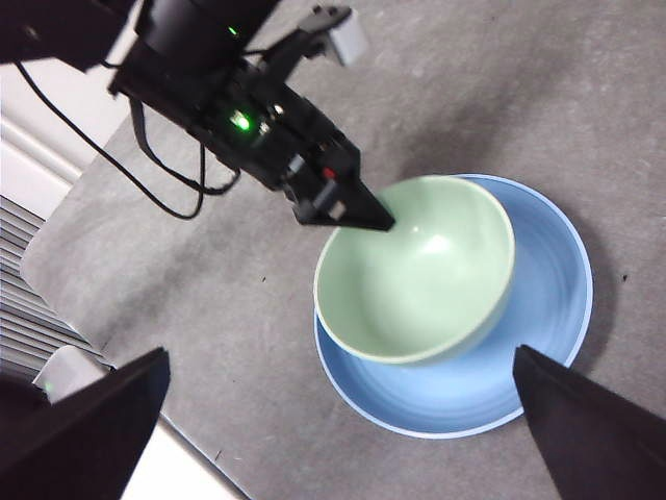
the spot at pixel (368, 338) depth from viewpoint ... 32.7 cm
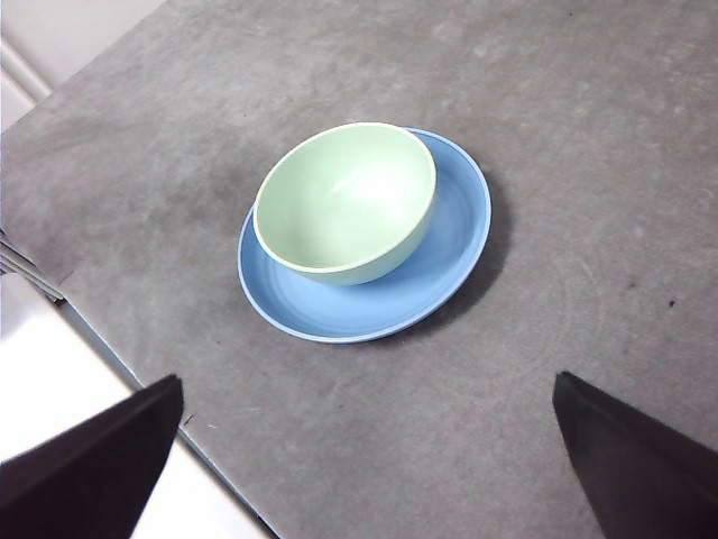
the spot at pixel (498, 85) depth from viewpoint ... 45.3 cm
